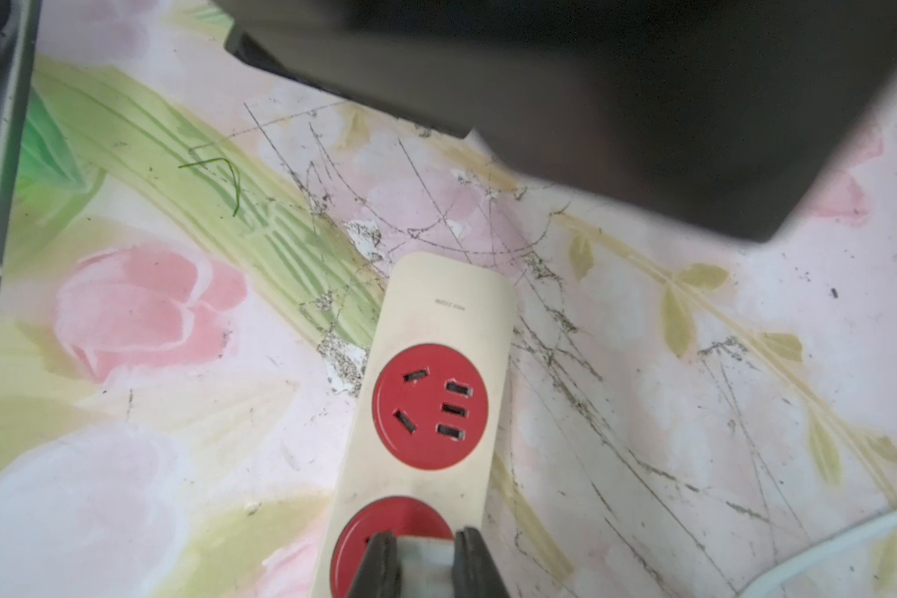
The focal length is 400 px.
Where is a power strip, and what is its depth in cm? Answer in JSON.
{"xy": [420, 448], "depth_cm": 12.2}
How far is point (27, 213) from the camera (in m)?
0.157
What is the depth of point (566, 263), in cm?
17.9
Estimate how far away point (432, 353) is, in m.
0.129
